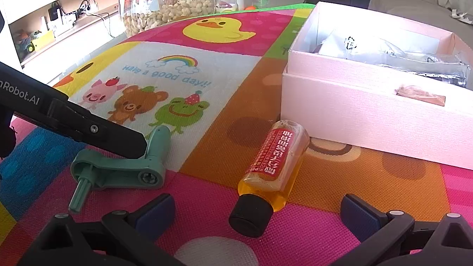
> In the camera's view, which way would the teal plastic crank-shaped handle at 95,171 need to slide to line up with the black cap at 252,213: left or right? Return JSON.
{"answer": "right"}
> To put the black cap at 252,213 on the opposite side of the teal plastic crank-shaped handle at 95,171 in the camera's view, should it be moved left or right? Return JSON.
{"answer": "left"}
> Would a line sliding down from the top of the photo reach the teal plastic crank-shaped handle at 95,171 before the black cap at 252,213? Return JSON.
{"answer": "yes"}
